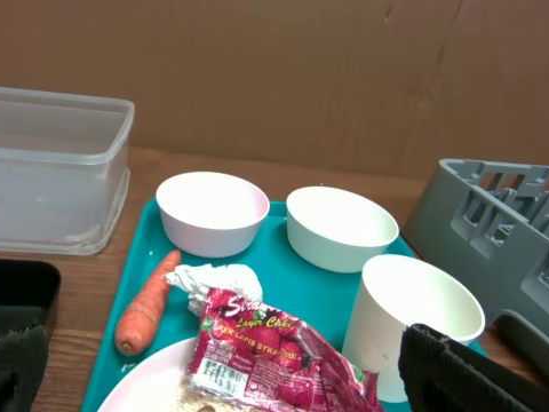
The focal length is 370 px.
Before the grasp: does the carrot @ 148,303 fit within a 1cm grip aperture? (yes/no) no
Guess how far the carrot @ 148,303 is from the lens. 28.1cm
